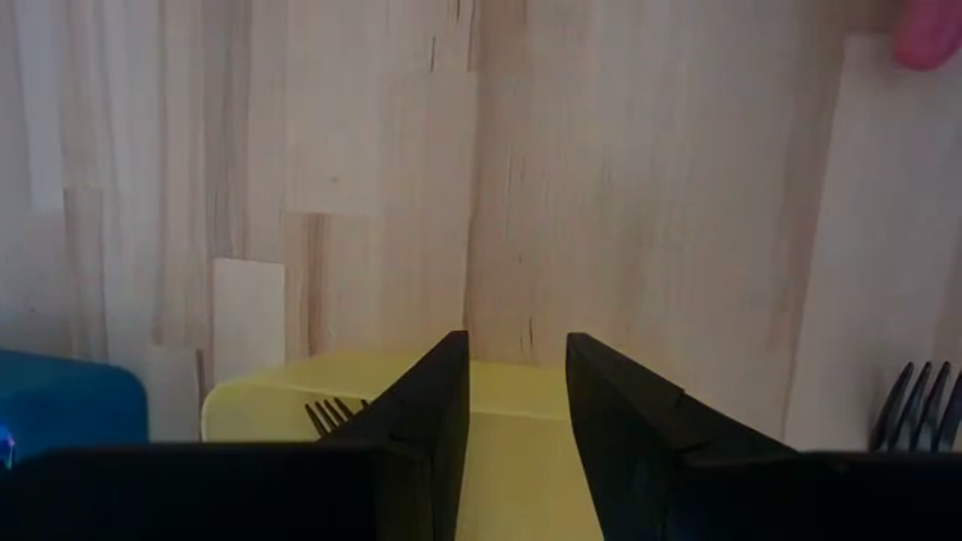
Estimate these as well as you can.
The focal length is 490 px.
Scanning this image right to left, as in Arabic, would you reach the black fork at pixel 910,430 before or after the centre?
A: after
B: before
B

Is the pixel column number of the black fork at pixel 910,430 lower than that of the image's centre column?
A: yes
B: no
B

